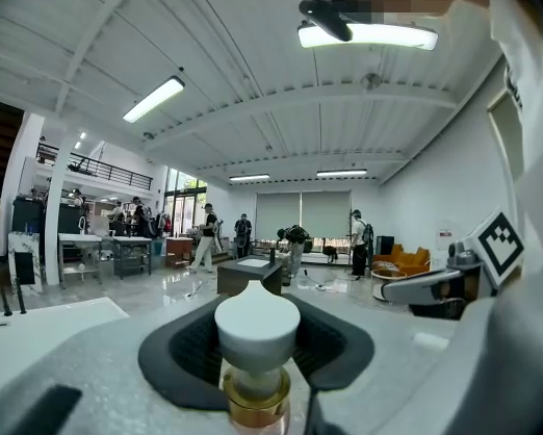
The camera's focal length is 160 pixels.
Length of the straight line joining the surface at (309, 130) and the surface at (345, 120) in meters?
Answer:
0.66 meters
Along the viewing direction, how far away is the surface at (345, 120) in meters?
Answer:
2.21 meters
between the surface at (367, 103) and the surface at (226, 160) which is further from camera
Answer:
the surface at (226, 160)
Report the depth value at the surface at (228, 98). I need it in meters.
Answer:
1.82 meters
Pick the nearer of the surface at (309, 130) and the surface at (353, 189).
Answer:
the surface at (309, 130)
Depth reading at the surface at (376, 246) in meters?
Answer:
4.44 meters
